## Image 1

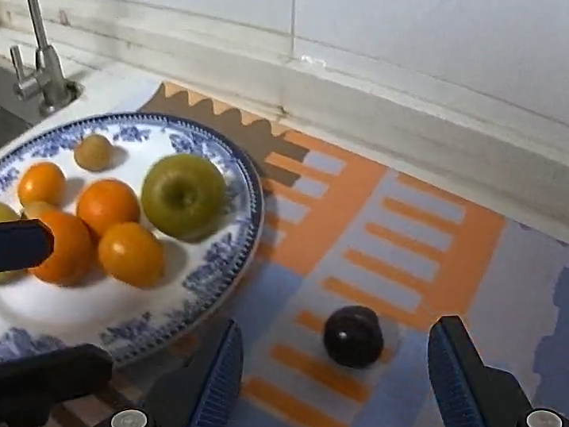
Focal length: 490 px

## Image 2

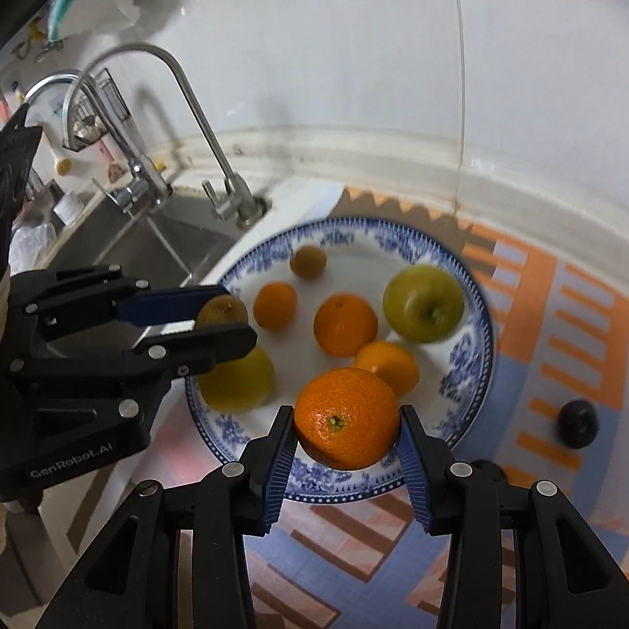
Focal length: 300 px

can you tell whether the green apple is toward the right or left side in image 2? right
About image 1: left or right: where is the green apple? left
